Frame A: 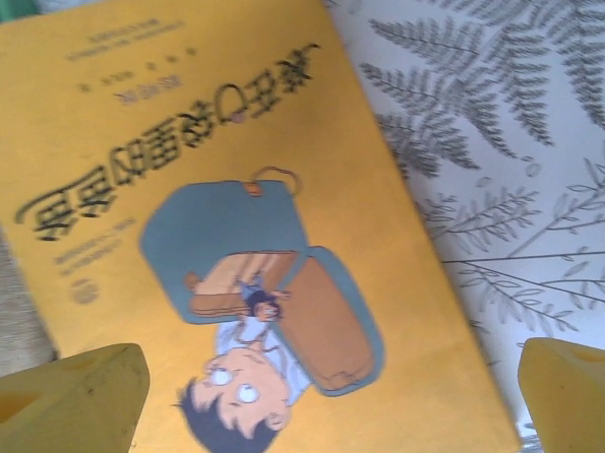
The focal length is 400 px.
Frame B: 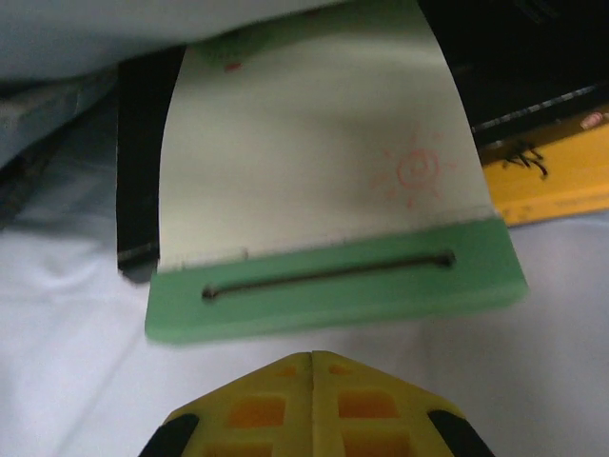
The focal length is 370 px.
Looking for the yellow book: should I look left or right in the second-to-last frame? left
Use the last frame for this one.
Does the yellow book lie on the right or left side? right
